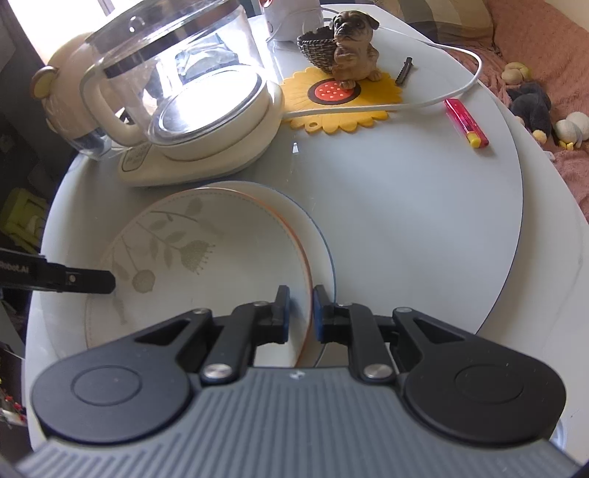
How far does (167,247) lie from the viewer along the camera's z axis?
194 mm

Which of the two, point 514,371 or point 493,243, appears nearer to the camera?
point 514,371

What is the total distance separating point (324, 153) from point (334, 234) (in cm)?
9.7

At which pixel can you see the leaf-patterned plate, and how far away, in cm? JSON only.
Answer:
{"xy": [206, 257], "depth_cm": 18.9}

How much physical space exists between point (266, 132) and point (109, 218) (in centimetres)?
24.5

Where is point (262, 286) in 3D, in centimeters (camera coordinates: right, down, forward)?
(-2.3, 3.6, 16.8)

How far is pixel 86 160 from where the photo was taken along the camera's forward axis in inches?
16.75

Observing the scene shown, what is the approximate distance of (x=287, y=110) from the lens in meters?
0.328

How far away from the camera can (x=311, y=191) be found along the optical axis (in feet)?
0.842

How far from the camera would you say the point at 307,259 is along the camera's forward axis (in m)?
0.159

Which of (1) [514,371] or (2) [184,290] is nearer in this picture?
(1) [514,371]

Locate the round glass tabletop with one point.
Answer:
(405, 206)

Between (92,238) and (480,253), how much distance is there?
45.2 cm

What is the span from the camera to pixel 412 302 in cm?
18.7

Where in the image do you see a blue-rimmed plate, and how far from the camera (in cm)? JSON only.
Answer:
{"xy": [318, 237], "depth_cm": 17.0}

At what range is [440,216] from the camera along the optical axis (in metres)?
0.217

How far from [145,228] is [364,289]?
0.179 meters

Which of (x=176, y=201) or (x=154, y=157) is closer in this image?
(x=176, y=201)

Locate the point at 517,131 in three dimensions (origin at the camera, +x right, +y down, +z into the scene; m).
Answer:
(0.300, -0.134, 0.268)

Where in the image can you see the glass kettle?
(173, 85)

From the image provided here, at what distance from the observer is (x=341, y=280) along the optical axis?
208 mm
